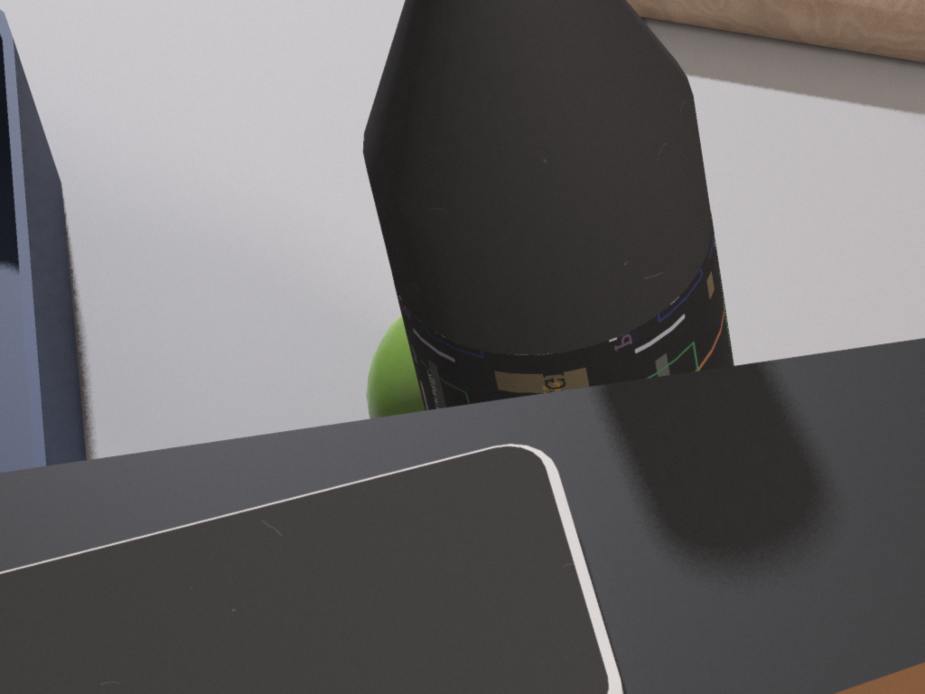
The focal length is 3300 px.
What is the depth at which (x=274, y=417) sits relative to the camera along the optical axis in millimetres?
959

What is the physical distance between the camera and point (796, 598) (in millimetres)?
590

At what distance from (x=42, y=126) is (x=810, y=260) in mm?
246

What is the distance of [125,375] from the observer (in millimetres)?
982

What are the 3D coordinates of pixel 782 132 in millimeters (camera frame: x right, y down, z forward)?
(98, -66, 1011)

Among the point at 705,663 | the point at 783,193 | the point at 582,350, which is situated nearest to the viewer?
the point at 705,663

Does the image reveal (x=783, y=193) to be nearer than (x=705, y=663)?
No

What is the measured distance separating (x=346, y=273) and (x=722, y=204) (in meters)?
0.115

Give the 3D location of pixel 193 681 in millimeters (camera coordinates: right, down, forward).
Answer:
(-48, 60, 588)

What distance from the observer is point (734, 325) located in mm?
955

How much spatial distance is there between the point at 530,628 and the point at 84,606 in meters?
0.084

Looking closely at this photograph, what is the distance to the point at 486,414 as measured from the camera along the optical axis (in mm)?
635

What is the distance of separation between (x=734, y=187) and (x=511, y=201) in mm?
290

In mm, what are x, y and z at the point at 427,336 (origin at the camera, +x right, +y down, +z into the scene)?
(-8, -2, 760)

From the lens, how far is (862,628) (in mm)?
582

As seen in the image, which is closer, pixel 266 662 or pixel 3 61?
pixel 266 662

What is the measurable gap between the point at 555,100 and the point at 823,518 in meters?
0.144

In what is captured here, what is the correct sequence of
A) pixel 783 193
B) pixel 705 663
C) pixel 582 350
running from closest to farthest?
pixel 705 663 → pixel 582 350 → pixel 783 193

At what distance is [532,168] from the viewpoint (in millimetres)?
713

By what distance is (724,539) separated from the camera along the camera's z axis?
1.976ft

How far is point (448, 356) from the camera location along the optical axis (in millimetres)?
758

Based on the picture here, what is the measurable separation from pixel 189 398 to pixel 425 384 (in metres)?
0.203

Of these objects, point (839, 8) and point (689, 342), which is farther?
point (839, 8)
